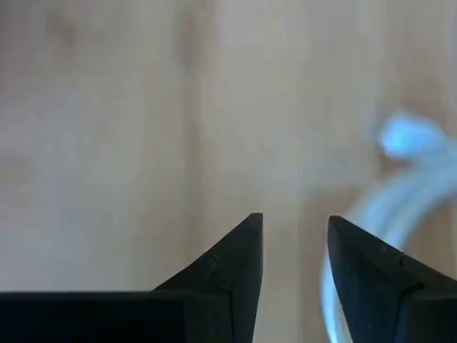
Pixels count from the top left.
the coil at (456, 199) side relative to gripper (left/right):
right
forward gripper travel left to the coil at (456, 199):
65 mm
